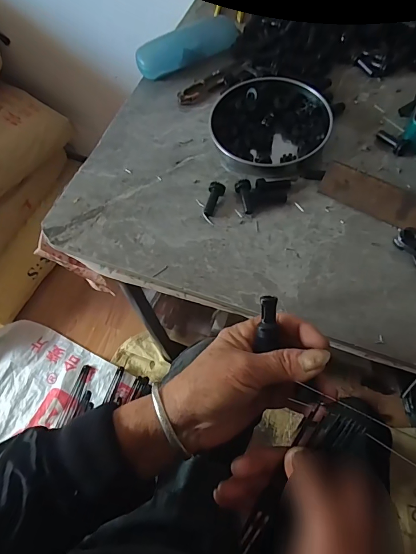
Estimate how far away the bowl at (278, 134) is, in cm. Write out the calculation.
Endpoints: (208, 126), (332, 126)
Real size ≈ 14.8 cm
Size in the image = 332 - 208 = 124 px
Focal length ≈ 370 px
Depth = focal length × real size / size in the image = 370 × 14.8 / 124 = 44.2 cm
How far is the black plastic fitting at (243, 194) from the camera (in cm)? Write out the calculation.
Endpoints: (243, 179), (245, 214)
Real size ≈ 3.8 cm
Size in the image = √((245 - 243)² + (214 - 179)²) = 35 px
Depth = focal length × real size / size in the image = 370 × 3.8 / 35 = 40.2 cm
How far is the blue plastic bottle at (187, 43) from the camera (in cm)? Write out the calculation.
Endpoints: (137, 67), (235, 24)
Real size ≈ 14.7 cm
Size in the image = √((235 - 137)² + (67 - 24)²) = 107 px
Depth = focal length × real size / size in the image = 370 × 14.7 / 107 = 50.8 cm
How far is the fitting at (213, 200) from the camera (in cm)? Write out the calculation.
Endpoints: (220, 182), (205, 216)
Real size ≈ 4.0 cm
Size in the image = √((220 - 205)² + (216 - 182)²) = 37 px
Depth = focal length × real size / size in the image = 370 × 4.0 / 37 = 40.0 cm
